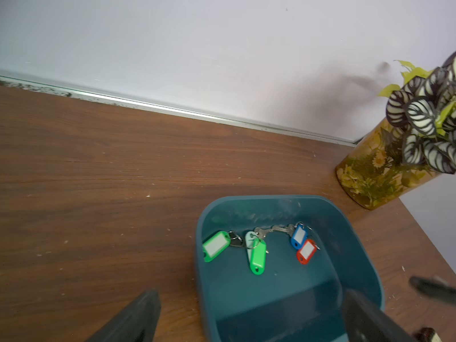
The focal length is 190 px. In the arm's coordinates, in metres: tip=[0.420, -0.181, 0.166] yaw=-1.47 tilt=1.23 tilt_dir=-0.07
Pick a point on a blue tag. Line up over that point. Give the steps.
Blue tag: at (300, 234)
Going straight down, the gripper lands at: (185, 331)
Gap right in the picture ≈ 0.163 m
Gap up in the picture ≈ 0.131 m
Picture right, in the arm's axes = (cos(yaw), sin(yaw)) = (cos(-1.47), sin(-1.47)) = (0.101, -0.995)
Picture up, in the arm's axes = (-sin(yaw), cos(yaw)) = (0.995, 0.101)
Move = gap right · picture right + gap up · picture up = 0.163 · (0.101, -0.995) + 0.131 · (0.995, 0.101) = (0.147, -0.149) m
New position = tip + move = (0.420, -0.181) + (0.147, -0.149) = (0.567, -0.330) m
Length of the move = √(0.147² + (-0.149)²) = 0.209 m
Lined up before the move (within 0.02 m)? 0.209 ≥ 0.02, so no
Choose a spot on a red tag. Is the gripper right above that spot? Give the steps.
Red tag: at (306, 252)
Going straight down, the gripper lands at: (185, 331)
Gap right in the picture ≈ 0.171 m
Gap up in the picture ≈ 0.105 m
Picture right, in the arm's axes = (cos(yaw), sin(yaw)) = (cos(-1.47), sin(-1.47)) = (0.101, -0.995)
Picture up, in the arm's axes = (-sin(yaw), cos(yaw)) = (0.995, 0.101)
Move = gap right · picture right + gap up · picture up = 0.171 · (0.101, -0.995) + 0.105 · (0.995, 0.101) = (0.122, -0.160) m
New position = tip + move = (0.420, -0.181) + (0.122, -0.160) = (0.542, -0.341) m
Length of the move = √(0.122² + (-0.160)²) = 0.201 m
Lined up (within 0.02 m)? 0.201 ≥ 0.02, so no
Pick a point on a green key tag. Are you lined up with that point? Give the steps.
Green key tag: at (258, 251)
Going straight down, the gripper lands at: (185, 331)
Gap right in the picture ≈ 0.082 m
Gap up in the picture ≈ 0.090 m
Picture right, in the arm's axes = (cos(yaw), sin(yaw)) = (cos(-1.47), sin(-1.47)) = (0.101, -0.995)
Picture up, in the arm's axes = (-sin(yaw), cos(yaw)) = (0.995, 0.101)
Move = gap right · picture right + gap up · picture up = 0.082 · (0.101, -0.995) + 0.090 · (0.995, 0.101) = (0.098, -0.073) m
New position = tip + move = (0.420, -0.181) + (0.098, -0.073) = (0.518, -0.254) m
Length of the move = √(0.098² + (-0.073)²) = 0.122 m
Lined up (within 0.02 m)? 0.122 ≥ 0.02, so no
